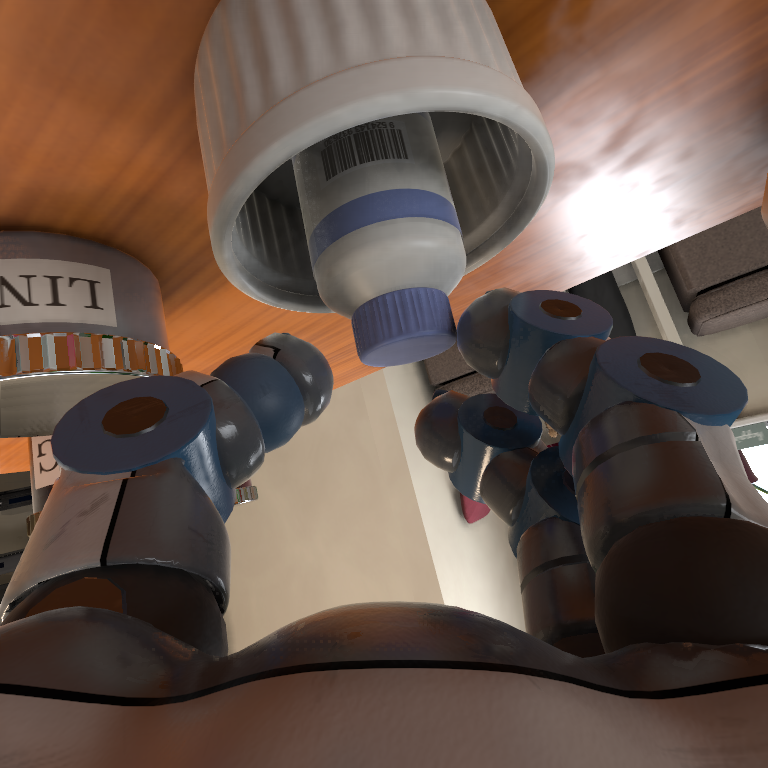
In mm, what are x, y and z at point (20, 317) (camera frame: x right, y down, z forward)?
(-112, -21, 130)

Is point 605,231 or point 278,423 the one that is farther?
point 605,231

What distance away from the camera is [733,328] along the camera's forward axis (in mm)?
1420

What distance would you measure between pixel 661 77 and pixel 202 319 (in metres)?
0.227

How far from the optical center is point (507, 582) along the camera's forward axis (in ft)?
5.296

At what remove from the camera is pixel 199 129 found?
0.357 feet

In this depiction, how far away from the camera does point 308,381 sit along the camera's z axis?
0.324 feet

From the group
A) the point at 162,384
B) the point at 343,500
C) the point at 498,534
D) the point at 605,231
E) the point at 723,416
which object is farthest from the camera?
the point at 498,534

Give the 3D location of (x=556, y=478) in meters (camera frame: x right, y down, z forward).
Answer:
(0.037, 0.020, 0.091)

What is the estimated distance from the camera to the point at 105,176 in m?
0.128

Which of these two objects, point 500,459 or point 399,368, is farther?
point 399,368

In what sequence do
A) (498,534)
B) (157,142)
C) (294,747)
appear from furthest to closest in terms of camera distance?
(498,534)
(157,142)
(294,747)

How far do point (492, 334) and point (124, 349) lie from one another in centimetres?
12.4

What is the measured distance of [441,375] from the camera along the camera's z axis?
5.024ft

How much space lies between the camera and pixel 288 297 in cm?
13.8

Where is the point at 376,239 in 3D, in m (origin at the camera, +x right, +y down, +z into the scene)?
(-0.002, -0.032, 0.094)

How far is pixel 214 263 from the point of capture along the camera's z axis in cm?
18.6

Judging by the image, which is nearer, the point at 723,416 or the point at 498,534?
the point at 723,416

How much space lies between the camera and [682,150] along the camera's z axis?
19.3cm

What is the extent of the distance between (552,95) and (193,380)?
0.147 meters

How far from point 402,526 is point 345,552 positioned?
26.0cm

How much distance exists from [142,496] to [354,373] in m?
0.371

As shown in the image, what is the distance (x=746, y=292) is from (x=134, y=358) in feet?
4.669
